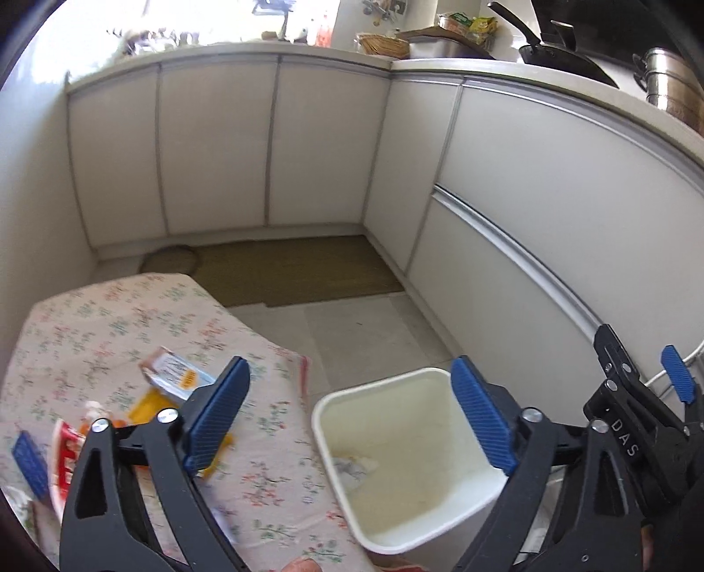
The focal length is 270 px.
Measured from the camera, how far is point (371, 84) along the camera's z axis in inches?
29.89

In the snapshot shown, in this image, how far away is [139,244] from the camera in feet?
2.744

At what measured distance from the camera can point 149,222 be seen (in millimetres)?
790

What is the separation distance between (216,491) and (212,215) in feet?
3.014

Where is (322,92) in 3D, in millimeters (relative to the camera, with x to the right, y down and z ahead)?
(-98, -658, 734)

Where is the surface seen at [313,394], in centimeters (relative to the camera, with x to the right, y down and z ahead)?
(-9.0, 25.2, 60.5)

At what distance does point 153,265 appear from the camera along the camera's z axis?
83.8 cm

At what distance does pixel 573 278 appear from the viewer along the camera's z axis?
1.161 feet

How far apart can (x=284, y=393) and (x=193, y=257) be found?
0.823 meters

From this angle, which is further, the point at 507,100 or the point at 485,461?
the point at 507,100

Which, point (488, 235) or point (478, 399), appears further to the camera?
point (488, 235)

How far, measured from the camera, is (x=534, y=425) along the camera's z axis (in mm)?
62

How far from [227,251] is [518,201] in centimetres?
97.0

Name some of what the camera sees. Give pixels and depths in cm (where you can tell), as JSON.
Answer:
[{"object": "crumpled paper", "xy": [354, 468], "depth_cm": 42.8}, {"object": "white bin", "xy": [422, 380], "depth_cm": 38.5}, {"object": "brown floor mat", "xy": [295, 268], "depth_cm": 96.2}, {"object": "pale blue carton", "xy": [174, 374], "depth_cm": 27.6}, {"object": "yellow packet", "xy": [149, 404], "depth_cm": 24.8}, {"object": "red wrapper", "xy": [66, 458]}]

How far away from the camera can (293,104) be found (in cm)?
73.1

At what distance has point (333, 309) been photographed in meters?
0.838

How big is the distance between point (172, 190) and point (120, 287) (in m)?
0.545

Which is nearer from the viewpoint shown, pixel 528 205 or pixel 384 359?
pixel 528 205
